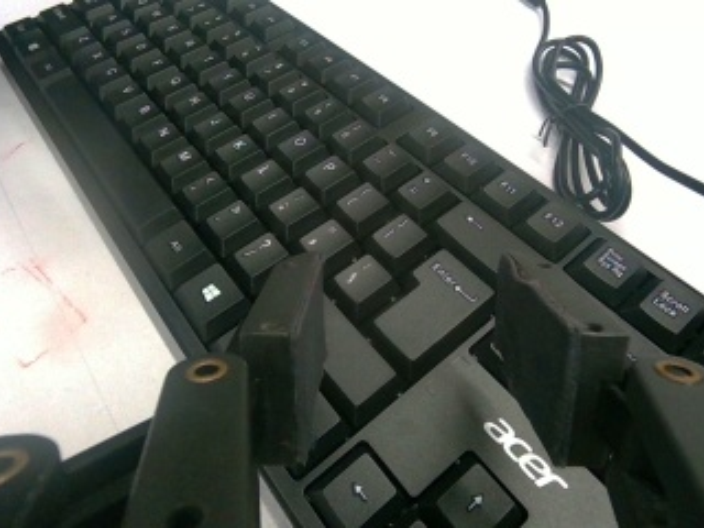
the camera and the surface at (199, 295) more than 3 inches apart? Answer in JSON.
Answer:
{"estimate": true}
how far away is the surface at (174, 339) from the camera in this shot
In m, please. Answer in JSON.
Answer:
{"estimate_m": 0.160}
